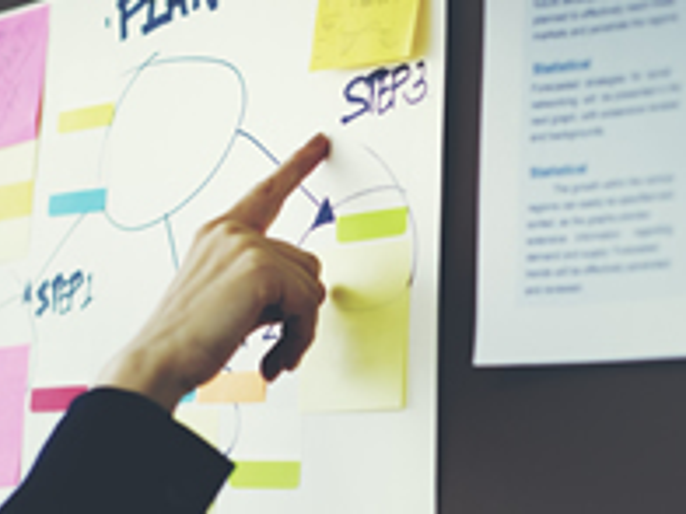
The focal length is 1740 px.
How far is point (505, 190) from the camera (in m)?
0.714
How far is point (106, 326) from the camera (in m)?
0.829
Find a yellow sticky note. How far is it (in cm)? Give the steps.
Pixel: (362, 330)
Edges: (344, 410), (379, 239)
Span in the image = sqrt((379 - 344)**2 + (410 - 239)**2) = 175 px
Actual span ~ 7.4 cm
Depth = focal length * actual span / span in the image = 1740 * 7.4 / 175 = 73.6 cm
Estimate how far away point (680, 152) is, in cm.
67.2
